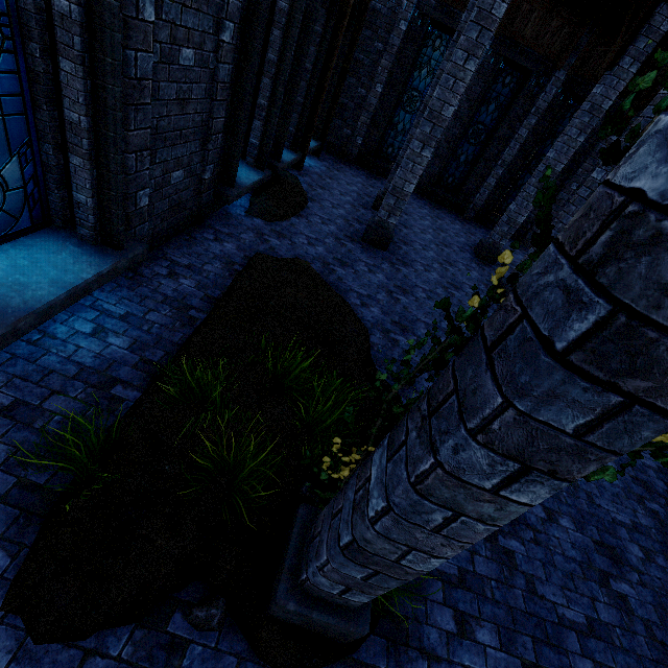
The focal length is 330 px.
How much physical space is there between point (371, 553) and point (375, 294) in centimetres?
559

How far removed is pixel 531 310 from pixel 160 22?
4.77 meters

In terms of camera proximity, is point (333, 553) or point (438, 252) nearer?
point (333, 553)

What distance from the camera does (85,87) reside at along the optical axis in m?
2.96

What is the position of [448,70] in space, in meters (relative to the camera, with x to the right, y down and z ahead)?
(2.25, -5.19, 6.58)

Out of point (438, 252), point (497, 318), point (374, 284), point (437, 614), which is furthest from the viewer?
point (438, 252)

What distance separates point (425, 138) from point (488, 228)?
10017 mm

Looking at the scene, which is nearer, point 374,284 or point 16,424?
point 16,424

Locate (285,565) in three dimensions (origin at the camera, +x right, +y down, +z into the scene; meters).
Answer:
(-0.35, 1.68, 2.43)

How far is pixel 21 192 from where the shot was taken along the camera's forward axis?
3.29 meters

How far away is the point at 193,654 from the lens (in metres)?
2.27

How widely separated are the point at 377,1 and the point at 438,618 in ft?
55.3

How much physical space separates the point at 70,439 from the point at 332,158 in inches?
575

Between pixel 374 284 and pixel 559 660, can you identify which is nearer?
pixel 559 660

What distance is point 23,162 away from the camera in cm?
319

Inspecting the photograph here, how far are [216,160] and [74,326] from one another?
12.4 ft

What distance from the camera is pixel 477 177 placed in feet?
48.0

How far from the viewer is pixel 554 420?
1.01m

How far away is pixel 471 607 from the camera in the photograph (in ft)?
10.3

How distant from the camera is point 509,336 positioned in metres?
1.12

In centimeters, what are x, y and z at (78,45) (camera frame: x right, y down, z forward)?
(-211, -239, 277)

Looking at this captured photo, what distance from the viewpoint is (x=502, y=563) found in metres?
3.60

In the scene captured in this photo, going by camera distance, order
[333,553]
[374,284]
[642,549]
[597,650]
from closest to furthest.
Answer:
[333,553]
[597,650]
[642,549]
[374,284]
